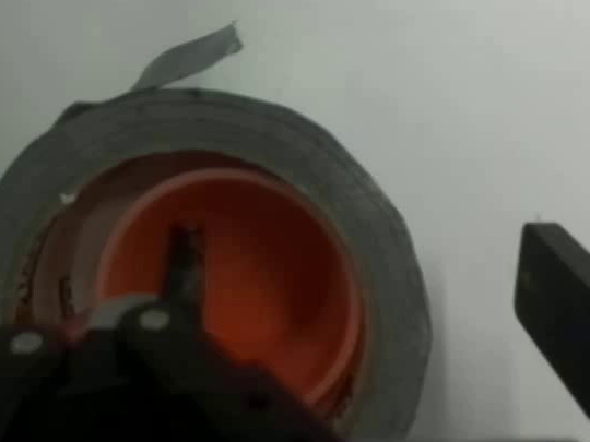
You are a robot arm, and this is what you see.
camera to the spot at (160, 128) distance pls

15.7 cm.

Compute the depth of the grey masking tape @ (380, 224) in camera coordinates.

16.4 cm.

distance from the spot at (290, 381) to the orange cup @ (271, 289)?

2.2 cm.

Find the distance between the orange cup @ (271, 289) and the camera.

19.5 cm.

Give me the depth of the spot at (284, 314).

19.7 cm.

From this vantage point, how far off is the spot at (408, 159)?

21.3 cm.

